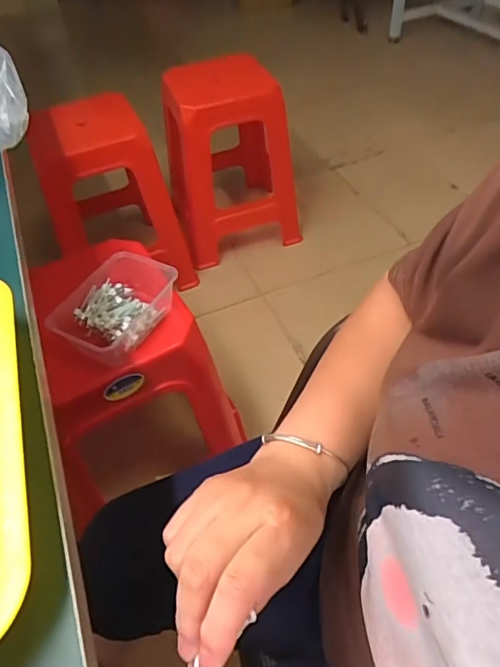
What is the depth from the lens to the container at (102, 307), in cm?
69.4
